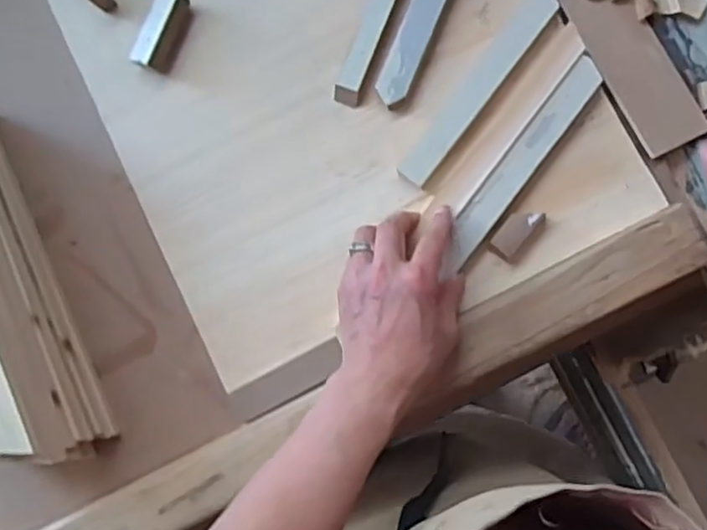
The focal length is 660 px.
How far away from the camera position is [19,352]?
0.58 m

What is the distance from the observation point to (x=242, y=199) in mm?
621

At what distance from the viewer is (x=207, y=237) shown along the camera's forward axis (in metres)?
0.63

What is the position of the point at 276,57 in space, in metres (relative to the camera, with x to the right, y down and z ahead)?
(-0.071, -0.195, 0.617)

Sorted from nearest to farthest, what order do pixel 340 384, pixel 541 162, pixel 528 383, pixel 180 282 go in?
pixel 340 384
pixel 541 162
pixel 180 282
pixel 528 383

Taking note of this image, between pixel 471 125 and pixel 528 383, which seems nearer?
pixel 471 125

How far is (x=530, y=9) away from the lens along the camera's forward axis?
1.890 ft

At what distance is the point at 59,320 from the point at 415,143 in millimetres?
362

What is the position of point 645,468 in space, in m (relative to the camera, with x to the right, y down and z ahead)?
(0.305, 0.212, 0.675)

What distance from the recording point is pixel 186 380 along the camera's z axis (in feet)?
2.08

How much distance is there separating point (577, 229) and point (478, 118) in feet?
0.44

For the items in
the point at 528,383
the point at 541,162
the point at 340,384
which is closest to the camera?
the point at 340,384

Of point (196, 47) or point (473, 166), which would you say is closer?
point (473, 166)

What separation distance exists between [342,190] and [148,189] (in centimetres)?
18.9

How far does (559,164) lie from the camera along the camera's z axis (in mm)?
566

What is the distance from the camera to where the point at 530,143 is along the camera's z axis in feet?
1.85

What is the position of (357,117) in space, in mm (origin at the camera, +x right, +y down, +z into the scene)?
(5, -136, 601)

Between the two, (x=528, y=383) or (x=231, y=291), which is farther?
(x=528, y=383)

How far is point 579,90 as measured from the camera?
556 millimetres

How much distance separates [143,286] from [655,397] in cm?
120.8

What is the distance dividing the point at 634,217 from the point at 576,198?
52 mm

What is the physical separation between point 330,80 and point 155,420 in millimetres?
354

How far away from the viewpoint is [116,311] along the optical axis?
65.2 cm
